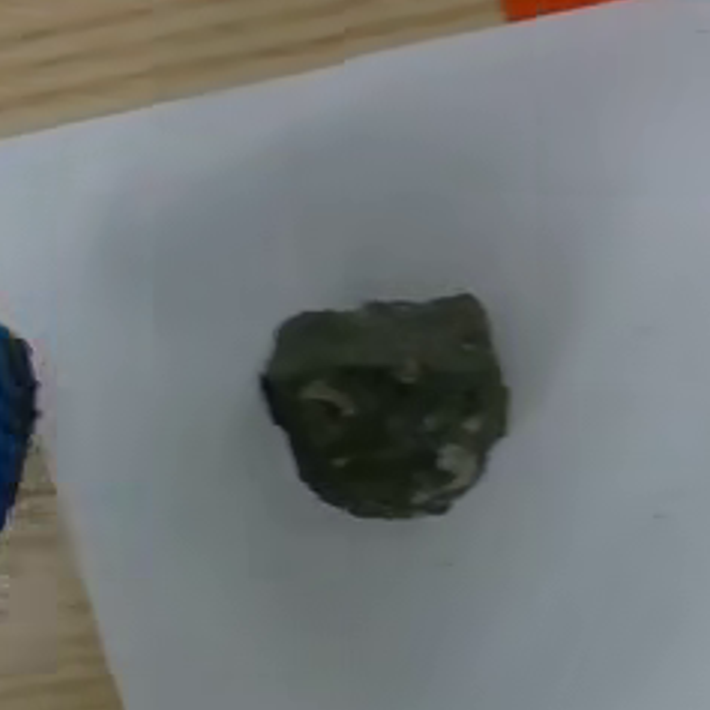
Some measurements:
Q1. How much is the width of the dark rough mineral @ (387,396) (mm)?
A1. About 23 mm across.

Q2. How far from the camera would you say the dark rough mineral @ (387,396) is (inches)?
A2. Maybe 4.3 in.

